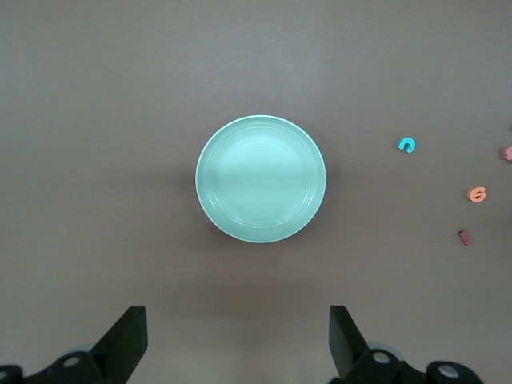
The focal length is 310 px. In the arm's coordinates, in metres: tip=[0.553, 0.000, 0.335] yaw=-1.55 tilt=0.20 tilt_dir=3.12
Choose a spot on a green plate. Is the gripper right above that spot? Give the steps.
Green plate: pixel (261, 178)
Going straight down, the gripper lands at: (253, 174)
Offset right in the image ≈ 0.012 m
Offset up in the image ≈ -0.006 m
Image right, in the arm's axes = (cos(yaw), sin(yaw)) = (cos(-1.55), sin(-1.55)) = (0.021, -1.000)
Image up, in the arm's axes = (-sin(yaw), cos(yaw)) = (1.000, 0.021)
Move = offset right × image right + offset up × image up = 0.012 × (0.021, -1.000) + (-0.006) × (1.000, 0.021) = (-0.006, -0.012) m
Target = tip + move = (0.553, 0.000) + (-0.006, -0.012) = (0.547, -0.012) m
Distance to move = √((-0.006)² + (-0.012)²) = 0.013 m
Lined up (within 0.02 m)? 0.013 < 0.02, so yes
